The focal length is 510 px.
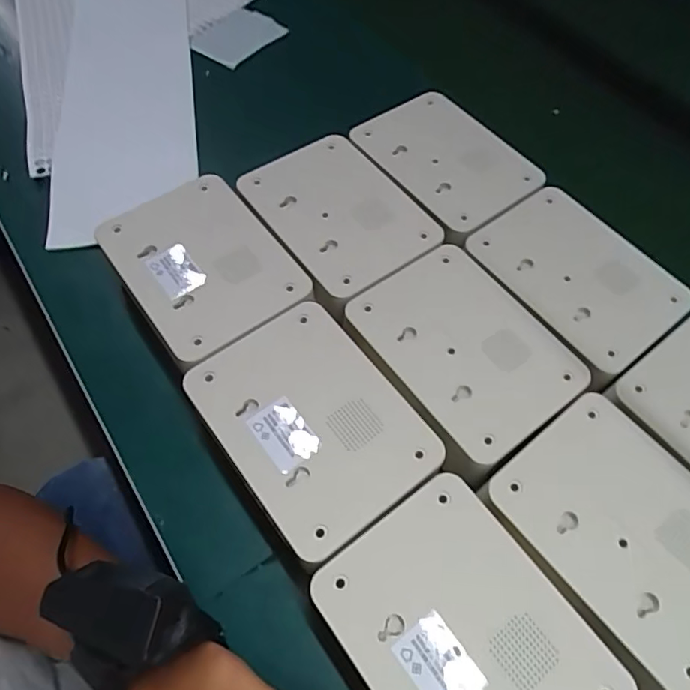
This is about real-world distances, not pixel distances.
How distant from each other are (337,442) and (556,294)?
0.595 ft

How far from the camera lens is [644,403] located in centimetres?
30.6

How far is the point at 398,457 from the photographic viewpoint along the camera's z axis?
290 mm

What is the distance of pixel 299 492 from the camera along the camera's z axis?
11.03 inches

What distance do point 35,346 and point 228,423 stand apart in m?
1.01

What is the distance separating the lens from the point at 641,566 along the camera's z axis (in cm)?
26.1

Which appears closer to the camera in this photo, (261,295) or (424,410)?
(424,410)

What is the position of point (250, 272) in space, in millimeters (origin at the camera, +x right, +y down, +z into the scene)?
(-65, -49, 350)

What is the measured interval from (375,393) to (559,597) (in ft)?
0.48

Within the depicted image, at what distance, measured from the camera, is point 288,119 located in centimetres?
81.7

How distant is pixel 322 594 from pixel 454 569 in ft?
0.23

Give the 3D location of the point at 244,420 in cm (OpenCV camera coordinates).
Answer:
(-5.9, 4.5, 30.0)

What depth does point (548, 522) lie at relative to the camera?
273 mm

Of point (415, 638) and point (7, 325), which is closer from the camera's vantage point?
point (415, 638)

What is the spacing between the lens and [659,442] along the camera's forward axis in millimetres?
293

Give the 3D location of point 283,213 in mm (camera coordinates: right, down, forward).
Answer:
(-45, -96, 374)

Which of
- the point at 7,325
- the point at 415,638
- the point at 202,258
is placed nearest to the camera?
the point at 415,638

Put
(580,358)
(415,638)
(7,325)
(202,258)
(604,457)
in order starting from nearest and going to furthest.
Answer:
(415,638), (604,457), (580,358), (202,258), (7,325)

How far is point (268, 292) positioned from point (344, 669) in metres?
0.23

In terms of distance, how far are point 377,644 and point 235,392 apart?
0.16 meters

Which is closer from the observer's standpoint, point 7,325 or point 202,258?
point 202,258

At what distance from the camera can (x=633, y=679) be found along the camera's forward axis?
0.24 m

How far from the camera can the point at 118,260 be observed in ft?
1.16
